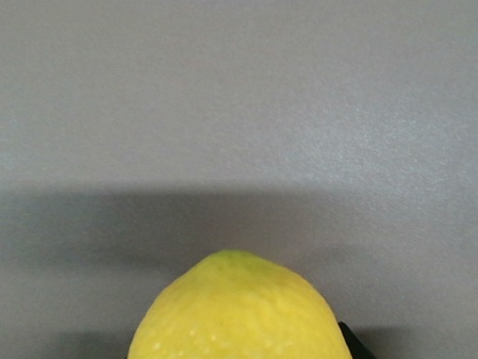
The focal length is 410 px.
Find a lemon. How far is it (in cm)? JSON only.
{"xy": [237, 354], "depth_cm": 10.1}
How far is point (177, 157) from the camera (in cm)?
15.3
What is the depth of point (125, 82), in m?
0.154
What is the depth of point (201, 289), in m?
0.116
